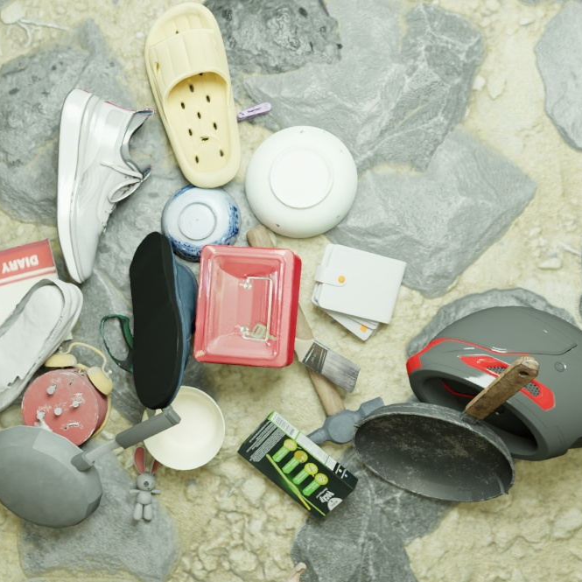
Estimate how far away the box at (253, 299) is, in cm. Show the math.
Edges: (246, 246), (246, 365)
True size across the view ≈ 15.8 cm
Size in the image = 365 - 246 = 119 px
Focal length ≈ 800 px
Depth = focal length × true size / size in the image = 800 × 15.8 / 119 = 106.2 cm
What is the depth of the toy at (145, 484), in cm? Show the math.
Edges: (143, 447), (136, 522)
True size across the view ≈ 10.8 cm
Size in the image = √((143 - 136)² + (522 - 447)²) = 75 px
Depth = focal length × true size / size in the image = 800 × 10.8 / 75 = 115.2 cm
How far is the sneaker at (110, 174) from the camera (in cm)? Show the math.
Edges: (90, 93), (81, 283)
True size across the view ≈ 26.3 cm
Size in the image = √((90 - 81)² + (283 - 93)²) = 190 px
Depth = focal length × true size / size in the image = 800 × 26.3 / 190 = 110.7 cm
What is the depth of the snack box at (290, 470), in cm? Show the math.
Edges: (254, 430), (342, 502)
True size across the view ≈ 15.6 cm
Size in the image = √((342 - 254)² + (502 - 430)²) = 114 px
Depth = focal length × true size / size in the image = 800 × 15.6 / 114 = 109.5 cm
